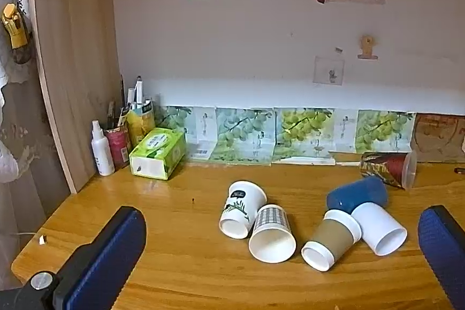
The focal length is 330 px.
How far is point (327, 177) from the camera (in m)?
0.719
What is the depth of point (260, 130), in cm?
85.2
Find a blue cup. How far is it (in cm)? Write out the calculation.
Location: (356, 193)
Edges: (325, 204), (386, 189)
Size in pixels = √((386 - 325)² + (204 - 189)²) = 63 px
Actual size ≈ 11.7 cm
Distance from the camera = focal length × actual size / size in pixels = 330 × 11.7 / 63 = 61.3 cm
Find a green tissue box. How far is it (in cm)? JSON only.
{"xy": [157, 152], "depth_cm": 68.6}
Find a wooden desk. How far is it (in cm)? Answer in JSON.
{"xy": [182, 270], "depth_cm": 46.0}
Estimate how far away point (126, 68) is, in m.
0.814
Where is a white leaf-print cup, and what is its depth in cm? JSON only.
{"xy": [242, 209], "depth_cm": 53.2}
